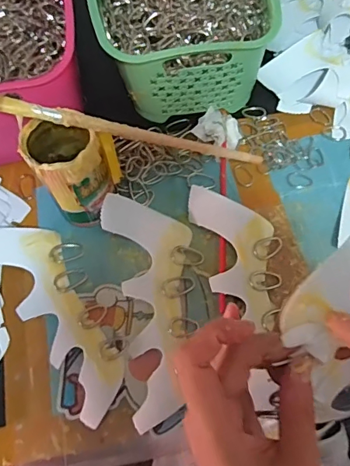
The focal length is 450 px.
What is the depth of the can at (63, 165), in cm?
44.9
